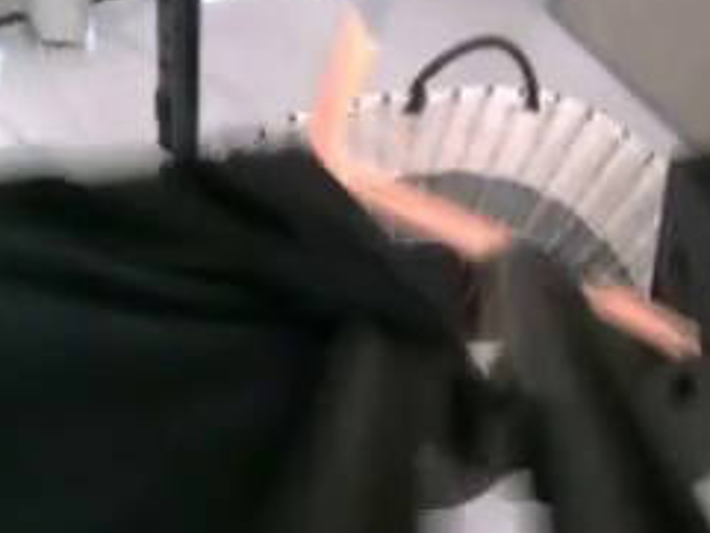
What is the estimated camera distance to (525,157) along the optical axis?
3.631ft

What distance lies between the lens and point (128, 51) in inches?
63.81

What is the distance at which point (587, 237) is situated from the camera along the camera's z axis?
1129 mm

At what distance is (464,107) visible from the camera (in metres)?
1.035

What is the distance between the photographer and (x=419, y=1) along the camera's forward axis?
1.835 m

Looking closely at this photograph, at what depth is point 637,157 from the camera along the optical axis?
3.381ft
